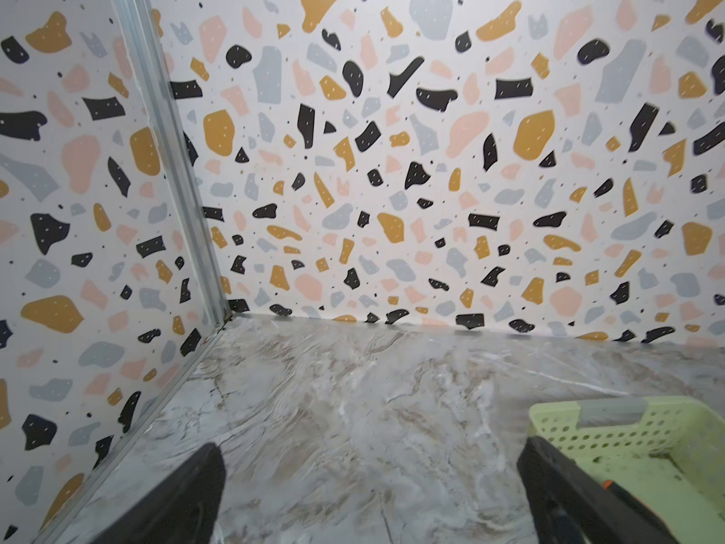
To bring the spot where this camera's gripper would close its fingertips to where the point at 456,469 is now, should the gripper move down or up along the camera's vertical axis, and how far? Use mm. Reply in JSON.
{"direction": "down", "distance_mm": 169}

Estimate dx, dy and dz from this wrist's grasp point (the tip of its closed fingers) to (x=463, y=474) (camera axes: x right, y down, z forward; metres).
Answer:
(0.119, 0.171, 0.260)

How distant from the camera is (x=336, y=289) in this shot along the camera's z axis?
622mm

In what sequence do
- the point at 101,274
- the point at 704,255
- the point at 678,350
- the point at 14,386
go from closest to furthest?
the point at 14,386, the point at 101,274, the point at 704,255, the point at 678,350

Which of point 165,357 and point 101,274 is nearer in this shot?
point 101,274

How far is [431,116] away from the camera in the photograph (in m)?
0.47

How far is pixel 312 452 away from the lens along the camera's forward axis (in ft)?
1.25

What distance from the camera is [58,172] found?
38.3 cm

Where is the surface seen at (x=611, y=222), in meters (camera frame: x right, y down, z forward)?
(0.415, -0.076, 0.498)

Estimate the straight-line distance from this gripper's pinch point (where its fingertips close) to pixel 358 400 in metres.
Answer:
0.38

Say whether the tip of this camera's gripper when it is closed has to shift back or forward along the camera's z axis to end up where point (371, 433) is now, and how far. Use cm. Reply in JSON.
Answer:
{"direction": "forward", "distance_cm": 31.1}

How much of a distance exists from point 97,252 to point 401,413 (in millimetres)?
466

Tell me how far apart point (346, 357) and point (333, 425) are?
128 millimetres

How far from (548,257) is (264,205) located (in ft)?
1.71

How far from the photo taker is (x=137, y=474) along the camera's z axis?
0.36 metres

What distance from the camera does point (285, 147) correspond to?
0.52 meters

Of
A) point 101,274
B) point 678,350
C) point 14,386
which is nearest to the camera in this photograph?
point 14,386

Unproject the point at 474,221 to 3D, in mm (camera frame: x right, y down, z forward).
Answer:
(196, -80, 530)

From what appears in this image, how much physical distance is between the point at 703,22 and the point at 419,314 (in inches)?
21.30

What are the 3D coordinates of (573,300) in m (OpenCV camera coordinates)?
(0.400, 0.051, 0.563)

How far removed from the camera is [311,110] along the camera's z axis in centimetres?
48.9

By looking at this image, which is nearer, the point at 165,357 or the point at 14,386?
the point at 14,386

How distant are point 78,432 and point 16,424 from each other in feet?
0.24

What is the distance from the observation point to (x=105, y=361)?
43.6 centimetres

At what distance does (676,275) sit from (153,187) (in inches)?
35.31

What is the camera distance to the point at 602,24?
0.40m

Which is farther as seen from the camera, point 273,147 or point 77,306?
point 273,147
